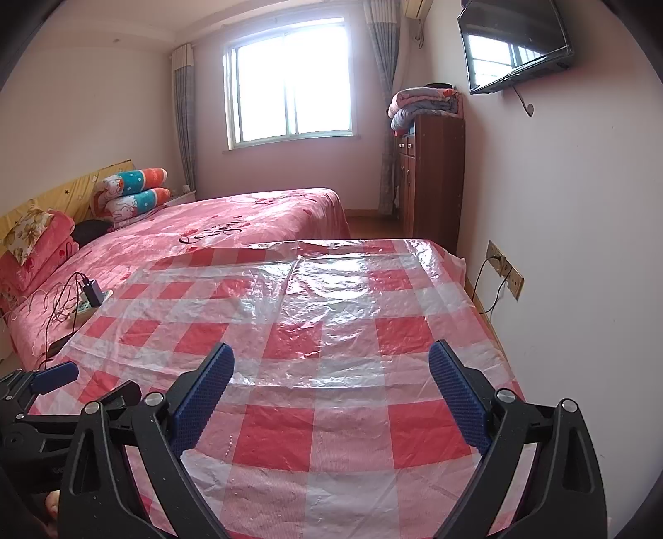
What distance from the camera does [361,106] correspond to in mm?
2103

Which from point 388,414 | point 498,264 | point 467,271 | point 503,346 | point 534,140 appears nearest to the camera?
point 388,414

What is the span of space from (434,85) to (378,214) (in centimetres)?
148.1

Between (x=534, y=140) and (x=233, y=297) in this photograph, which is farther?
(x=534, y=140)

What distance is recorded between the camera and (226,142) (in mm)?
2437

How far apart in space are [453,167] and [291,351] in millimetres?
1461

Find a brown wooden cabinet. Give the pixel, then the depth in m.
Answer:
(431, 182), 1.356 m

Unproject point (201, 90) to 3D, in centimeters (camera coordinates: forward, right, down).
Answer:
(212.3, -157.4, -218.1)

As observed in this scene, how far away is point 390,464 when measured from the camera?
0.438ft

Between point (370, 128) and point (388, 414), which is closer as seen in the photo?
point (388, 414)

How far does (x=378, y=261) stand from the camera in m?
0.40

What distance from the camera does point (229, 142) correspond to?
244.1 centimetres

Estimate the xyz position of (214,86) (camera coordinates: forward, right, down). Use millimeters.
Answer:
(2100, -1386, -2173)

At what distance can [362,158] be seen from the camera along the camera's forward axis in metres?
2.36

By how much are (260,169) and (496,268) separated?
2.46m

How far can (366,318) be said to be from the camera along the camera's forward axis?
277 millimetres

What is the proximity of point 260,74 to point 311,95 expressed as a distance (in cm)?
68.4

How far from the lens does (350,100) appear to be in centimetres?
205.8

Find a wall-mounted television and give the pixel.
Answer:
[516, 40]
